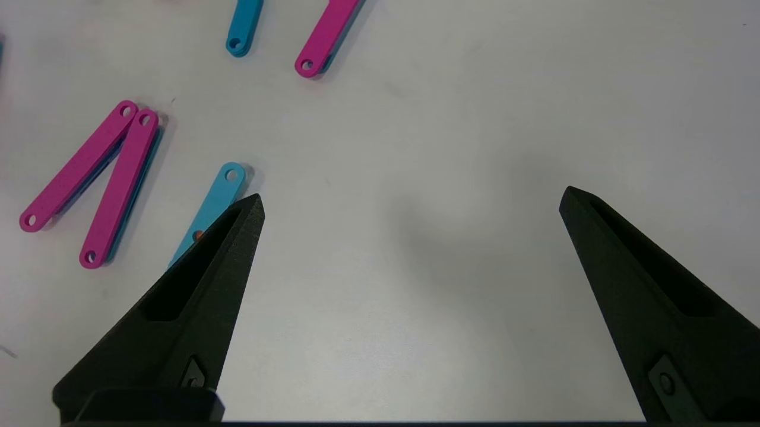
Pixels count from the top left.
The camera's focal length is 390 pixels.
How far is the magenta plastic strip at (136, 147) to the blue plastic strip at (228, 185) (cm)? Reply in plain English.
Somewhere around 8.5 cm.
